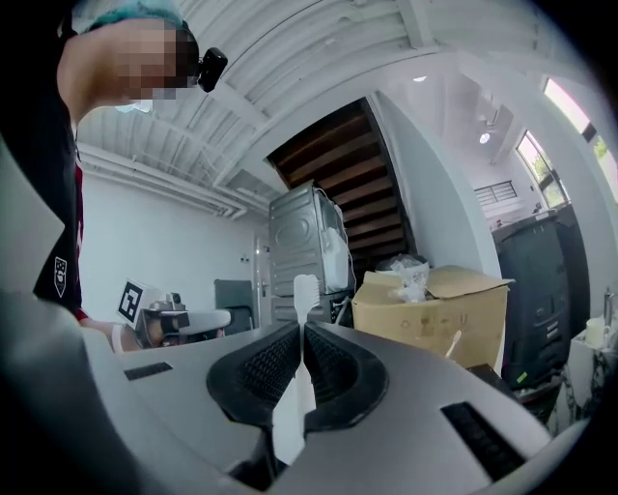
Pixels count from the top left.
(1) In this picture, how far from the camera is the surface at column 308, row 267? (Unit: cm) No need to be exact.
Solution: About 88 cm from the camera.
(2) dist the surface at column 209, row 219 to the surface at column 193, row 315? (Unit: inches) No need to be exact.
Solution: 90 in
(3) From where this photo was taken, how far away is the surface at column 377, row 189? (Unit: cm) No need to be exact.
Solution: Around 151 cm.
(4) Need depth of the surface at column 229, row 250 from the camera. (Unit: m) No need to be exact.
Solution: That's 2.07 m.
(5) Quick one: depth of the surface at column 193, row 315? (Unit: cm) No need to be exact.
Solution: Its depth is about 16 cm.
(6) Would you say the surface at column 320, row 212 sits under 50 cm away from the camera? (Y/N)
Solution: N
